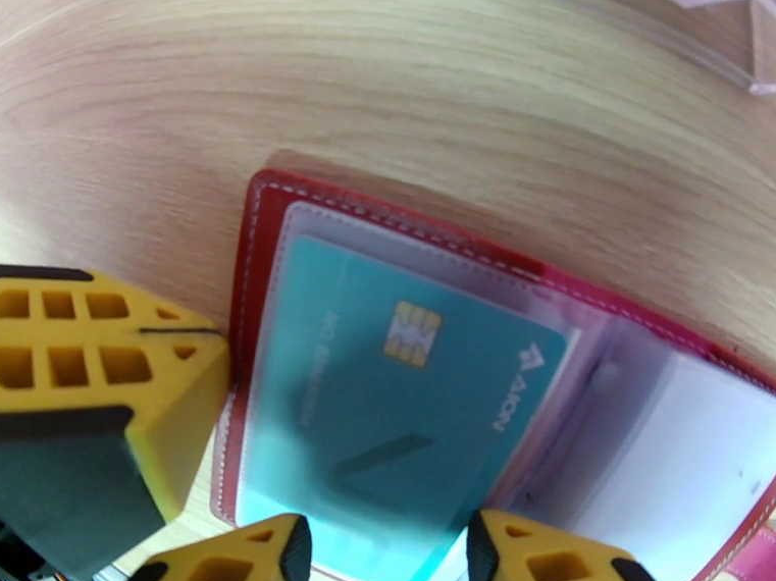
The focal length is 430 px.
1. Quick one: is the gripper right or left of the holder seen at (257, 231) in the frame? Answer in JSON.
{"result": "right"}
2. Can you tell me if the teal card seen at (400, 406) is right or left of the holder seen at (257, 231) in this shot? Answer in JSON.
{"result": "right"}
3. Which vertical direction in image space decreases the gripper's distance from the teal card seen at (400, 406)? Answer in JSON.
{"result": "up"}
